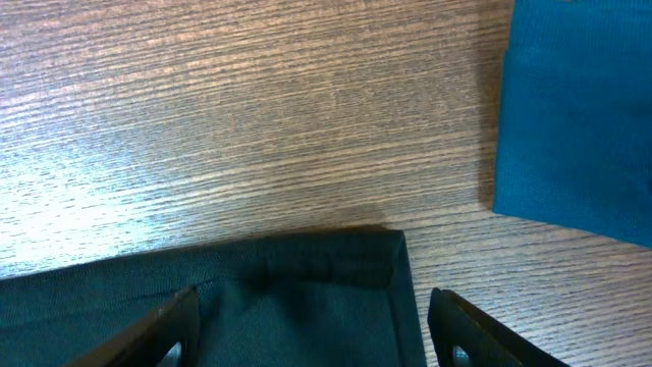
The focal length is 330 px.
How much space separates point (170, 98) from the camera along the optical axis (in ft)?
0.418

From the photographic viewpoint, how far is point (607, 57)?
11.8 centimetres

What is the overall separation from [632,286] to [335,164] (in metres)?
0.124

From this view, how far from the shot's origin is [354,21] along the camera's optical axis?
0.128 m

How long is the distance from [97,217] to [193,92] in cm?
6.1

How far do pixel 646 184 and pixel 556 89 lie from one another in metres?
0.048

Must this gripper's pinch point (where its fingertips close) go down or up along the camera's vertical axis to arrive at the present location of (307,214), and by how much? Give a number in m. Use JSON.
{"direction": "up", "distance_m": 0.023}

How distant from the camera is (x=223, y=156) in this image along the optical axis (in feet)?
0.417

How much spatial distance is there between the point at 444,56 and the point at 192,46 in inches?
3.87

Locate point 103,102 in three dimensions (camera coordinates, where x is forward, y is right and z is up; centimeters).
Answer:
(12.7, -8.5, 3.1)

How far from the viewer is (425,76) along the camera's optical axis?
5.04 inches

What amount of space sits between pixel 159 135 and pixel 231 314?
0.075 m

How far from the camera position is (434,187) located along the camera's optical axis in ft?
0.418

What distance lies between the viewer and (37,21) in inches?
5.03

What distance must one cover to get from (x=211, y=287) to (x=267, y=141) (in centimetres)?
6.1

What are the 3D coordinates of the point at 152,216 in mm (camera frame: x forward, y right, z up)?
(127, -66, -13)

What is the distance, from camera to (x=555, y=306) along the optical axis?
0.415ft

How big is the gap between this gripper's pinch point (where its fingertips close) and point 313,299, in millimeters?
33

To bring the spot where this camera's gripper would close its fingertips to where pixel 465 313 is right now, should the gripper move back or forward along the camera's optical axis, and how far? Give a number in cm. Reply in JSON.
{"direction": "back", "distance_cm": 1.9}

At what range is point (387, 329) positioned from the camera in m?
0.126

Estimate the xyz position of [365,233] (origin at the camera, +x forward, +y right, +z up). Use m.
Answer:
(0.126, 0.016, -0.020)

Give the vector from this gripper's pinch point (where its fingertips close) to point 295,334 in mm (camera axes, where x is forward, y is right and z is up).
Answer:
(32, -10, -24)
